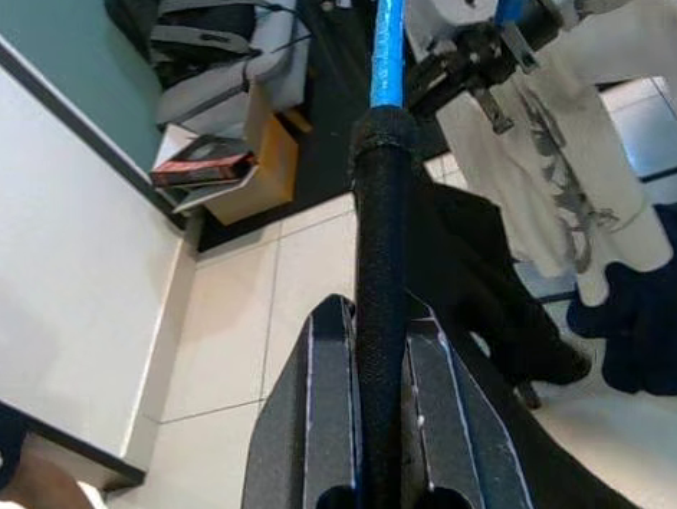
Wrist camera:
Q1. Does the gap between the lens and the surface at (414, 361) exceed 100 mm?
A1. no

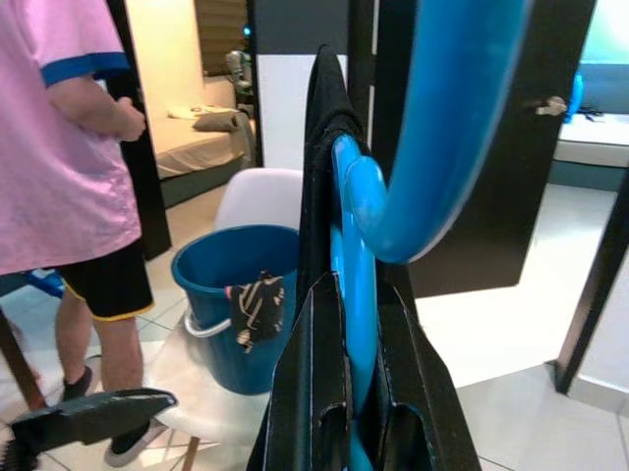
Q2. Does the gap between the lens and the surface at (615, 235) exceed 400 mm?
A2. yes

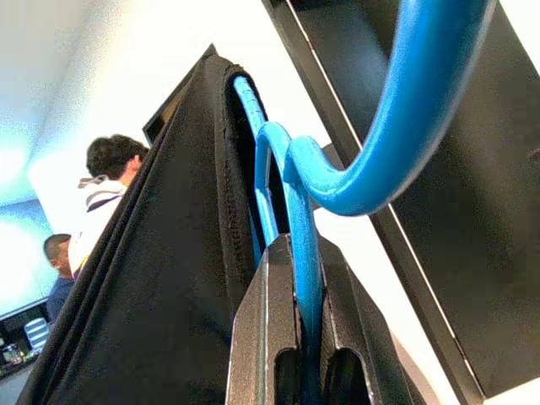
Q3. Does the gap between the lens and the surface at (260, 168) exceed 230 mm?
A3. no

